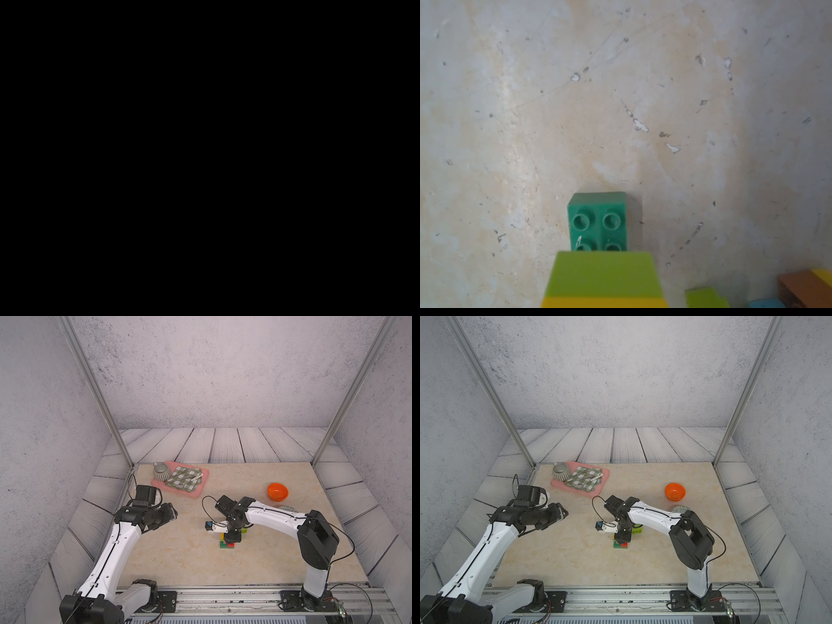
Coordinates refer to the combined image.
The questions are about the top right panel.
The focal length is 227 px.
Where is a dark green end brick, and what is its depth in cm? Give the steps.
Pixel: (599, 220)
Opposite edges: (568, 222), (626, 221)
Size in pixels = sqrt((626 - 568)^2 + (222 - 221)^2) = 58 px
Real size: about 3.1 cm
Distance from the camera = focal length * real size / size in pixels = 227 * 3.1 / 58 = 12.1 cm
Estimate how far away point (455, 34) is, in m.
0.123
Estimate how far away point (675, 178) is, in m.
0.133
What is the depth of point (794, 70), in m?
0.116
